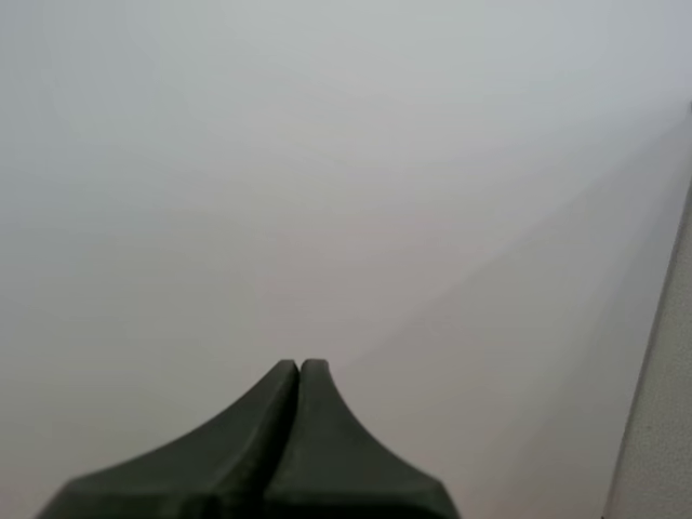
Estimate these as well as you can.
Please tell me the depth of the point at [324, 112] as seen from the camera.
Roughly 38.8 cm from the viewpoint.
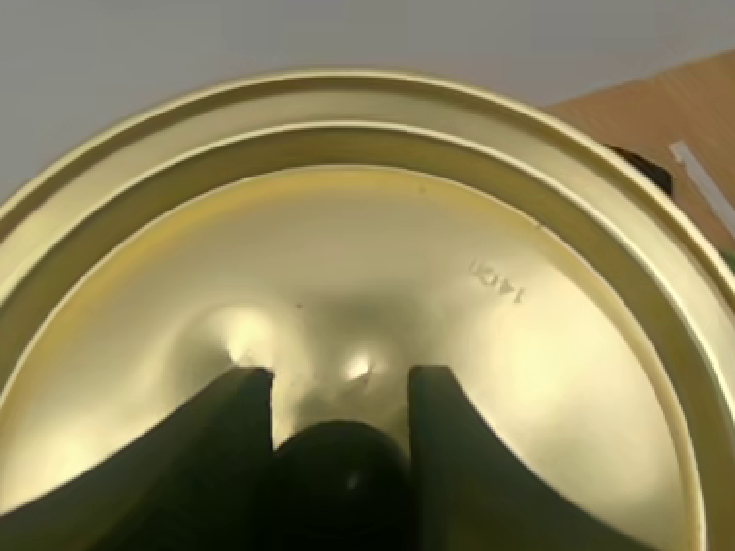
Please tell me the depth of the point at [505, 41] as seen from the camera.
Roughly 42.5 cm from the viewpoint.
